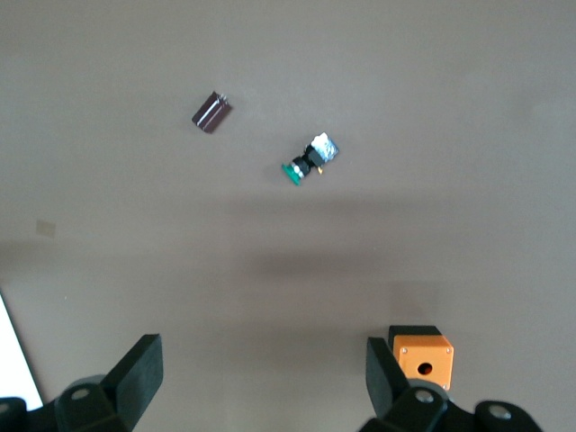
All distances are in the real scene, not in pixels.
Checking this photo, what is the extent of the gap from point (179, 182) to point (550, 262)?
577 mm

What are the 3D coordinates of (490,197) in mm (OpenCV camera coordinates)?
(295, -29, 511)

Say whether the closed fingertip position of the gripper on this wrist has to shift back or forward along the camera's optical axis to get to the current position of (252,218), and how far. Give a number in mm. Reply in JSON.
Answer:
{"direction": "forward", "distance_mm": 362}

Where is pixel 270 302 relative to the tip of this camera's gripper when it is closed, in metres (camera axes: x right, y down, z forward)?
(-0.021, 0.076, 0.390)

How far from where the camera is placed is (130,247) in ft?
1.774

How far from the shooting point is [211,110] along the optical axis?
1.553 ft

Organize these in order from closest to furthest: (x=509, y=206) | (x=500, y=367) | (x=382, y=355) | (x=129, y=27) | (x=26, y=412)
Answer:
1. (x=26, y=412)
2. (x=382, y=355)
3. (x=129, y=27)
4. (x=509, y=206)
5. (x=500, y=367)

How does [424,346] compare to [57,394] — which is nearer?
[424,346]

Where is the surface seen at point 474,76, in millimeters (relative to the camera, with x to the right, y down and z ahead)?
(255, -195, 478)

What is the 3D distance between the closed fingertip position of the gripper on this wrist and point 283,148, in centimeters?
37.6

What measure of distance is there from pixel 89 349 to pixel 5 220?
0.806 feet

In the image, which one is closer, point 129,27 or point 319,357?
point 129,27

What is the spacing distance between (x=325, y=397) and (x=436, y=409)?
0.547 meters

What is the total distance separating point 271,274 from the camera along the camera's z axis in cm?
54.4

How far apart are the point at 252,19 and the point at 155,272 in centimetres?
39.8

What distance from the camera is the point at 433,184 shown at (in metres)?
0.509

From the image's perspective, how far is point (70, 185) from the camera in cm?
52.3

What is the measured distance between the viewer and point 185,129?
1.647 feet

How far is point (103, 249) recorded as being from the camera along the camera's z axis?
0.543 m

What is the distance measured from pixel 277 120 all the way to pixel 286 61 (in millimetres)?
80

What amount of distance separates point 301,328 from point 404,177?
285mm

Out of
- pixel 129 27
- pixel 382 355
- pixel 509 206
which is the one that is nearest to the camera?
pixel 382 355

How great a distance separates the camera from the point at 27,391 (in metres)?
0.591

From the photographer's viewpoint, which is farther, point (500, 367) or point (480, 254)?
point (500, 367)

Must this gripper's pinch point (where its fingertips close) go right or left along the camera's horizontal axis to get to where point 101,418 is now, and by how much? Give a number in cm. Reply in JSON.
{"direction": "left", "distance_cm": 4.2}

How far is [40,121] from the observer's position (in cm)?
50.5

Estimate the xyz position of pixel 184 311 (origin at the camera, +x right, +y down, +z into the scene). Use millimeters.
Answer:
(-171, 152, 560)
